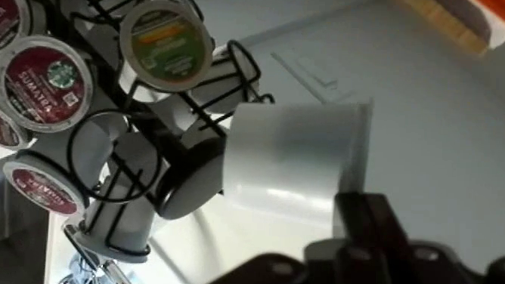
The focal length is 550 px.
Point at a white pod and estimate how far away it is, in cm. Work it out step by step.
Pixel: (292, 156)
Opposite edges: (224, 160), (366, 171)
Span in the image = √((366 − 224)² + (171 − 160)²) = 142 px
Actual span ≈ 4.7 cm
Distance from the camera = focal length × actual span ÷ span in the image = 550 × 4.7 ÷ 142 = 18.2 cm
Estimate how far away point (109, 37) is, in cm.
35.2
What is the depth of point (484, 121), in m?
0.852
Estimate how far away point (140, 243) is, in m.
0.355
